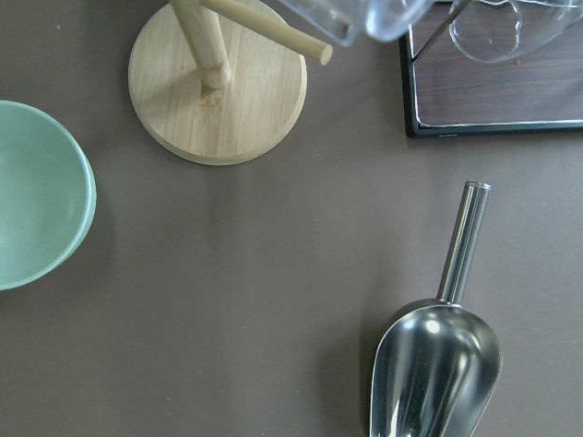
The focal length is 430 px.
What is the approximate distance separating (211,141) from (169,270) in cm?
11.4

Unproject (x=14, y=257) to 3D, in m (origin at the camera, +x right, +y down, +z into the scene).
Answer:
(-0.215, 0.030, 0.330)

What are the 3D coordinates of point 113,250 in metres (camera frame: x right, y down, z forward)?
(-0.148, 0.027, 0.356)

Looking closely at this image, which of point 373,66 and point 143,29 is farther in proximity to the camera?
point 373,66

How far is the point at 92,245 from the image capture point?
356 millimetres

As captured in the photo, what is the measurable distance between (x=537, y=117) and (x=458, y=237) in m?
0.151

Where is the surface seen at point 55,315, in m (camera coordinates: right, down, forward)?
(-0.194, 0.080, 0.351)

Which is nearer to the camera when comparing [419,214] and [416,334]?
[416,334]

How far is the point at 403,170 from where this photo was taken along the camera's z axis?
37.4cm

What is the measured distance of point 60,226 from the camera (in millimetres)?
347

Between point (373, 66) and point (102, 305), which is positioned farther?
point (373, 66)

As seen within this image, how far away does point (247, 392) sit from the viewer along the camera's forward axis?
0.356 meters

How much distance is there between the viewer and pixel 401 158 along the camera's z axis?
0.375 metres

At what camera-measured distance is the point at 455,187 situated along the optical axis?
376 mm

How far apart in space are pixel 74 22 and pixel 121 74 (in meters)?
0.061

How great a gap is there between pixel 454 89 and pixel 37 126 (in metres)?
0.339

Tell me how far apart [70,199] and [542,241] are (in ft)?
1.330

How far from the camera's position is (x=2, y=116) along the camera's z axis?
30.7 cm

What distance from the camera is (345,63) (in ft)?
1.238

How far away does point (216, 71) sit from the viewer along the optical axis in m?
0.320

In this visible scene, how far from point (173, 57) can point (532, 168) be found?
32.7 cm
